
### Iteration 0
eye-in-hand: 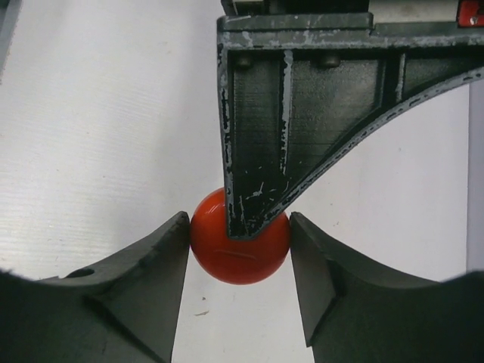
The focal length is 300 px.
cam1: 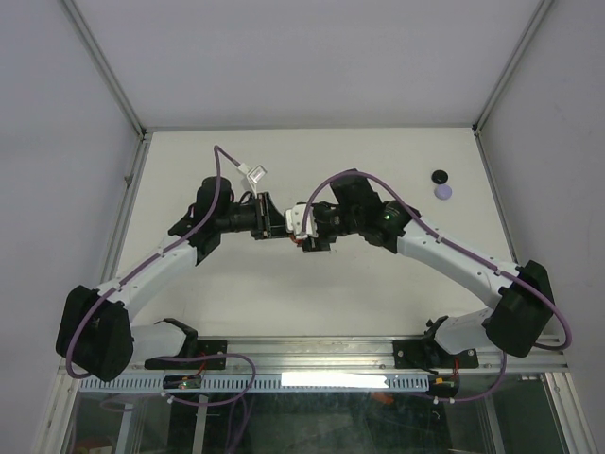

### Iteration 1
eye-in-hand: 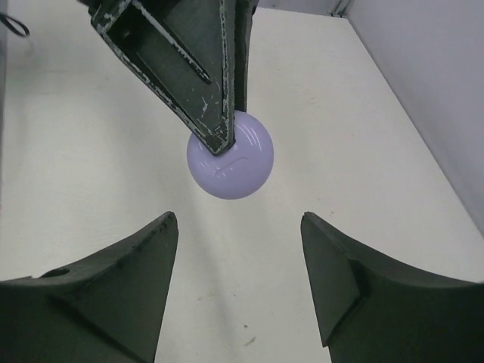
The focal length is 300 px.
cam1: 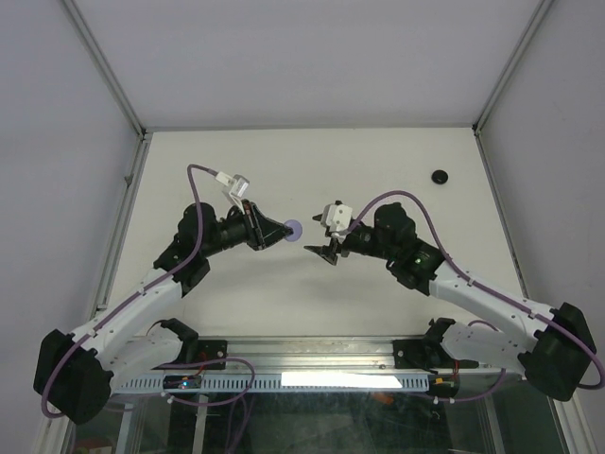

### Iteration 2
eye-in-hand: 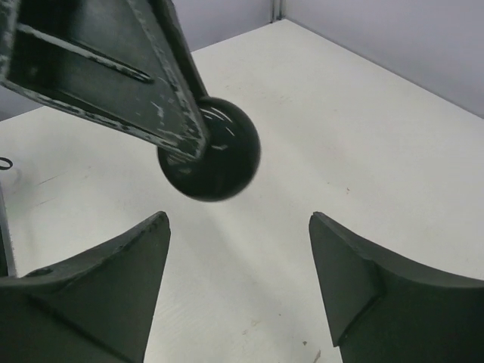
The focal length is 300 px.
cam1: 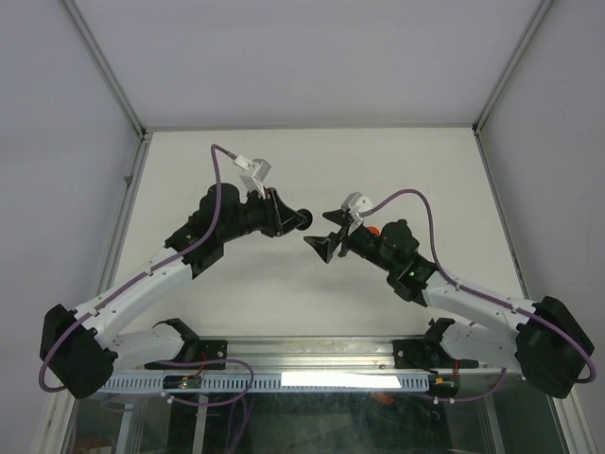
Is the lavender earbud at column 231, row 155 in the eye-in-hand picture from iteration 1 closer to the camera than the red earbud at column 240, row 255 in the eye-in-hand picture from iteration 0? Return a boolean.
False
